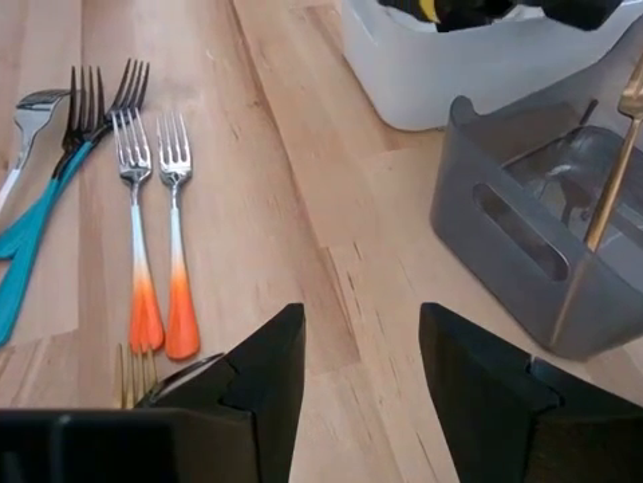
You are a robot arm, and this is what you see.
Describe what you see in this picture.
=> A black two-fingered gripper is over a wooden surface with several colourful forks on the left, and a white container and a grey bin holding a gold-coloured utensil on the right.
I need to know which is nearer the camera, point column 273, row 209 or point column 15, row 77.
=> point column 273, row 209
How far is it from point column 348, row 75 over to the teal-handled fork at column 43, row 216 in millimetres?
=> roughly 245 mm
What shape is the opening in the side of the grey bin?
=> It is a long slot with rounded ends.
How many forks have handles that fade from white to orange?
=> There are two forks like that.
